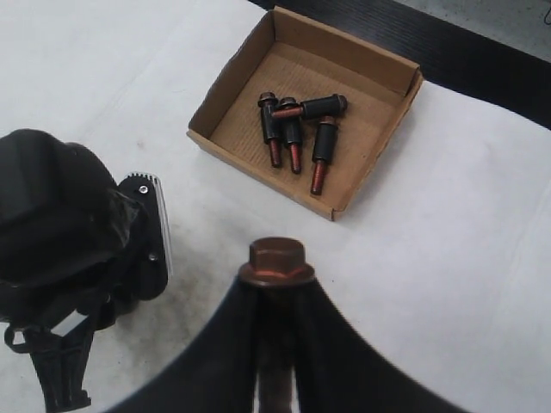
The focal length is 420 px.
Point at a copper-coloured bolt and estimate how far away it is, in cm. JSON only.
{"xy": [275, 262], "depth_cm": 10.7}
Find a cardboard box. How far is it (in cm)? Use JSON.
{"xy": [380, 73], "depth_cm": 40.3}
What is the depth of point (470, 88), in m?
0.404
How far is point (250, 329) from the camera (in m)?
0.087
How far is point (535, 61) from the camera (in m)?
0.406
